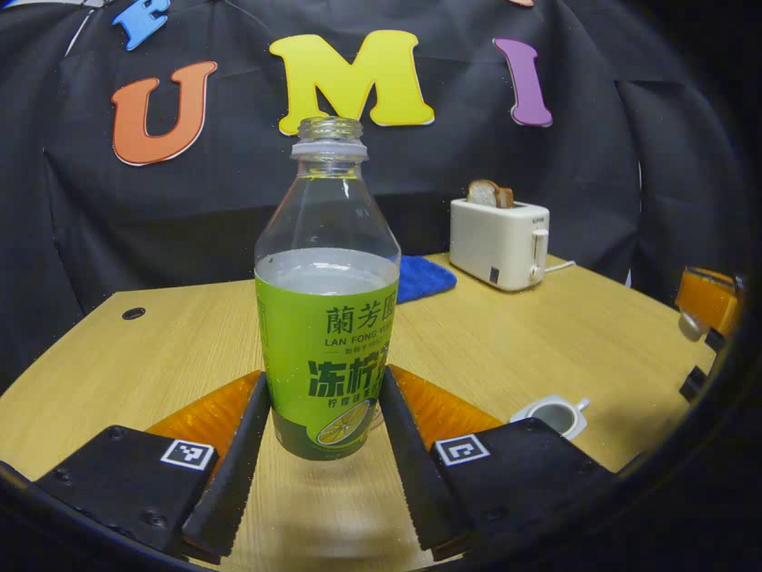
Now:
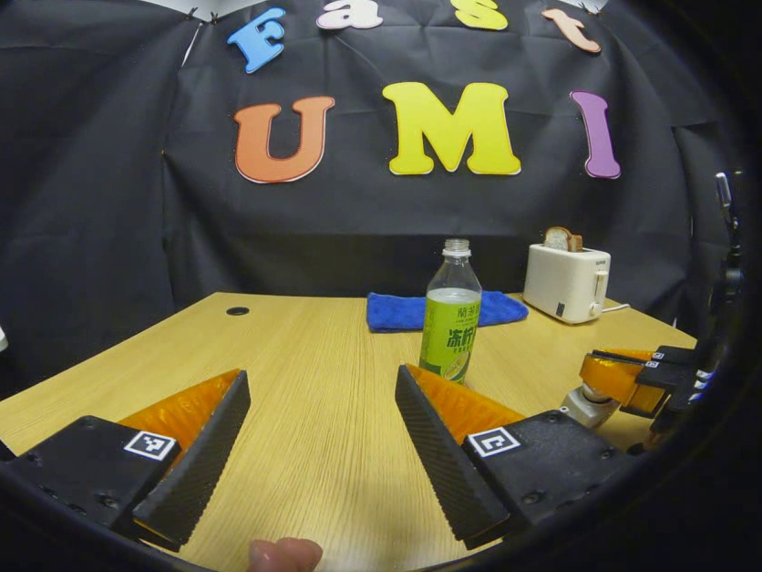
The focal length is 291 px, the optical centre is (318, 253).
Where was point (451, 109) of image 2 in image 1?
[350, 59]
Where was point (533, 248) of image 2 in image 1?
[455, 204]
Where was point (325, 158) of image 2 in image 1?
[207, 127]
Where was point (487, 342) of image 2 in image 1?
[409, 321]
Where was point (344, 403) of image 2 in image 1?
hidden
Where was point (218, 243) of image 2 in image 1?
[108, 238]
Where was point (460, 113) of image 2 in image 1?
[361, 62]
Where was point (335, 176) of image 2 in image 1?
[219, 146]
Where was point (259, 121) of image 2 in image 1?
[136, 99]
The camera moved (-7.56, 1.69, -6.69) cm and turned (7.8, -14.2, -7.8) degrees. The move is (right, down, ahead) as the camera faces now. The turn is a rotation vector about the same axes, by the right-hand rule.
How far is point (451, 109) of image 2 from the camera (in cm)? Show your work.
Match in image 1: (350, 59)
Lens distortion: too large to triangulate
Depth ≈ 58.3 cm
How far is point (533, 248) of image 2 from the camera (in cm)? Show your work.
Match in image 1: (455, 204)
Lens distortion: too large to triangulate
Depth ≈ 50.9 cm
